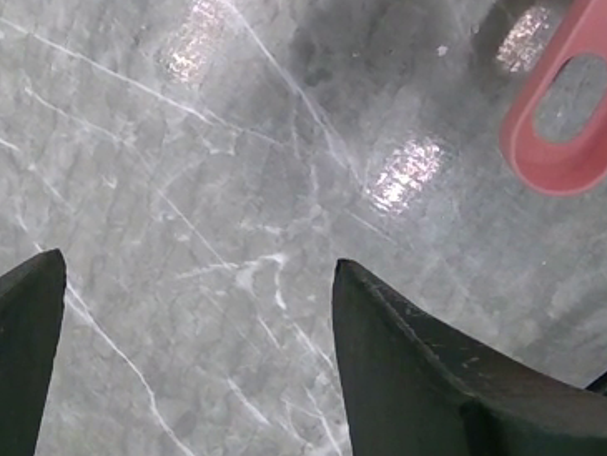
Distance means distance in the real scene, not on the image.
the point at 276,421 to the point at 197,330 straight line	2 in
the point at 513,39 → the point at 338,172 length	3 in
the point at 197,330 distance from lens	11 in
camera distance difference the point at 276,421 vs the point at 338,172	2 in
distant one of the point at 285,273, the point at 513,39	the point at 285,273
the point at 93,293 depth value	11 in
